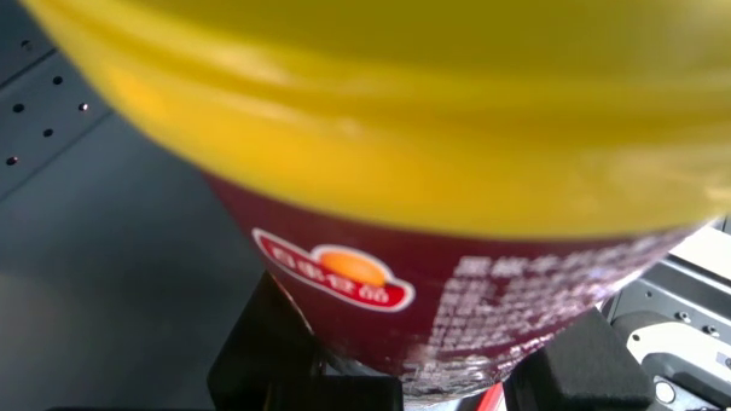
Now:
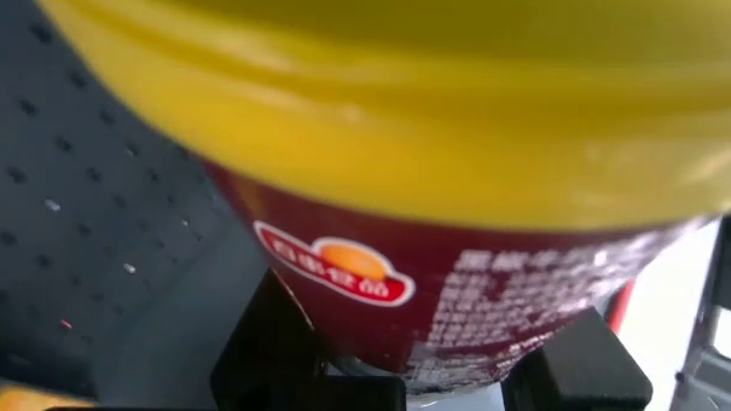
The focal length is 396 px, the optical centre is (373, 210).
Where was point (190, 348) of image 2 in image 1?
[108, 208]
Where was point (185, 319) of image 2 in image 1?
[102, 177]
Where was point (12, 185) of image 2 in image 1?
out of view
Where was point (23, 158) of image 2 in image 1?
out of view
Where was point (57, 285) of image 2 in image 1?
out of view
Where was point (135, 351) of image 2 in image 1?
[39, 208]
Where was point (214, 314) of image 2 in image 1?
[138, 173]
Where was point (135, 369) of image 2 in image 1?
[40, 228]
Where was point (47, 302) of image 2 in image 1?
out of view
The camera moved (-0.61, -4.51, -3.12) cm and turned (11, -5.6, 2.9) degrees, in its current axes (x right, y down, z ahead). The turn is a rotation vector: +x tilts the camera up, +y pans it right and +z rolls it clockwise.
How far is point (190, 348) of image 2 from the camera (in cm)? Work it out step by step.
In image 1: (108, 208)
Lens distortion: small
Without the rotation = (108, 208) rotated by (-11, 5.6, -2.9) degrees = (158, 295)
Parallax in y = 295 - 348 = -53 px
Pixels from centre = 295 - 210 = 85 px
Depth = (focal length × move down - pixels from centre × move ahead) / parallax = (396 × (-4.51) - 85 × (-3.12)) / (-53) = (-1785.96 - (-265.2)) / (-53) = -1520.76 / (-53) = 28.7 cm
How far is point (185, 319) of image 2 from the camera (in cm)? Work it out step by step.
In image 1: (102, 177)
Lens distortion: small
Without the rotation = (102, 177) rotated by (-11, 5.6, -2.9) degrees = (155, 265)
Parallax in y = 265 - 319 = -54 px
Pixels from centre = 265 - 210 = 55 px
Depth = (focal length × move down - pixels from centre × move ahead) / parallax = (396 × (-4.51) - 55 × (-3.12)) / (-54) = (-1785.96 - (-171.6)) / (-54) = -1614.36 / (-54) = 29.9 cm
